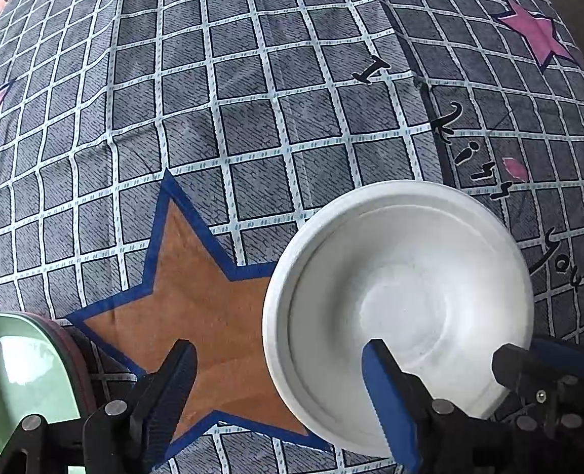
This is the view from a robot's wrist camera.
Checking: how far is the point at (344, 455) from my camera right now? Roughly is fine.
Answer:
About 0.16 m.
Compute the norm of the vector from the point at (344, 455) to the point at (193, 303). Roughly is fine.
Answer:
About 0.14 m.
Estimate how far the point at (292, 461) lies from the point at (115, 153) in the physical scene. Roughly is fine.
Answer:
About 0.23 m.
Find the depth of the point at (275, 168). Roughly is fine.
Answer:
About 0.18 m.
